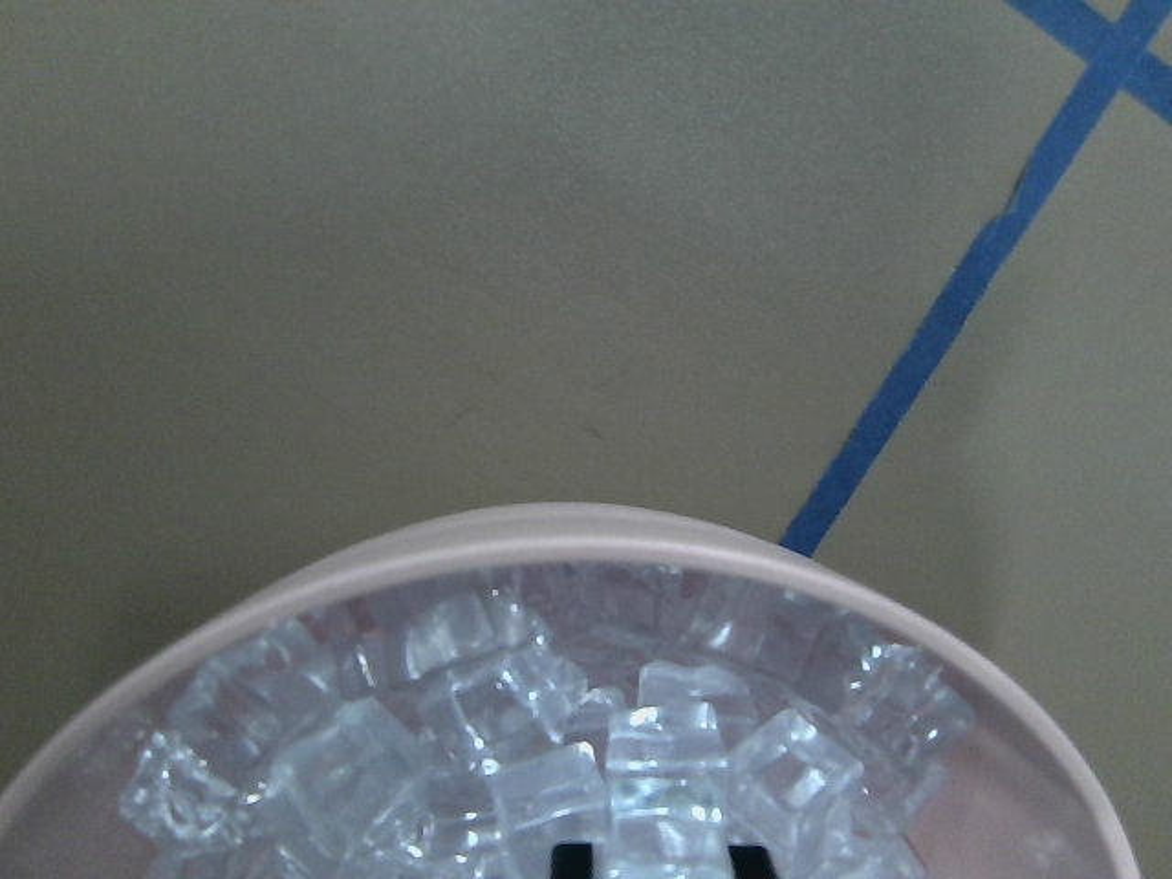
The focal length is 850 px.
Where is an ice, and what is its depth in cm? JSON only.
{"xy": [665, 682], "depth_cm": 16.5}
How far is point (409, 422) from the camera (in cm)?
20.6
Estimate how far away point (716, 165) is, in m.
0.198
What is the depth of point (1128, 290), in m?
0.214
